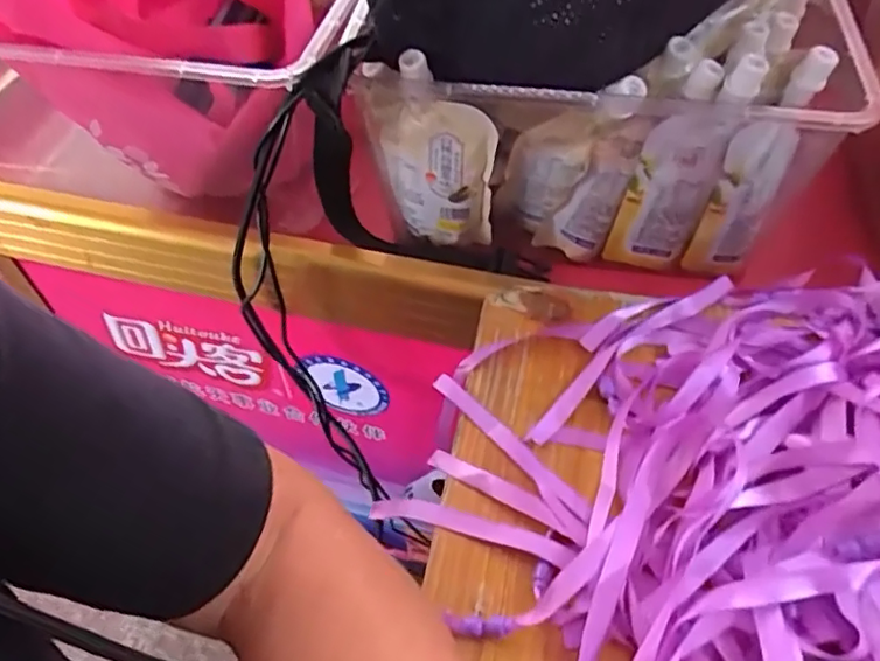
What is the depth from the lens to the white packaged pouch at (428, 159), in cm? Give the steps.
Edges: (409, 49), (469, 245)
True size across the line of sight ≈ 12.9 cm
Apparent size = √((469 − 409)² + (245 − 49)²) = 205 px
Focal length ≈ 680 px
Depth = focal length × true size / apparent size = 680 × 12.9 / 205 = 42.8 cm
